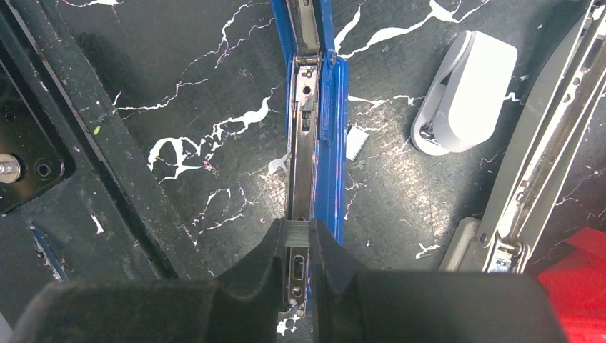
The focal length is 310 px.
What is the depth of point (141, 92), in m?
0.197
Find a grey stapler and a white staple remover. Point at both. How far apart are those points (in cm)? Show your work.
Grey stapler: pixel (544, 143), depth ≈ 15.9 cm
White staple remover: pixel (465, 93), depth ≈ 14.0 cm
Offset in the image plane ≈ 5.5 cm
Depth offset = 15.9 - 14.0 = 1.9 cm
Straight-line distance = √(offset in the image plane² + depth offset²) = √(5.5² + 1.9²) = 5.8 cm
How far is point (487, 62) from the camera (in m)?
0.145
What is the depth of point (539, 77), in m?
0.166
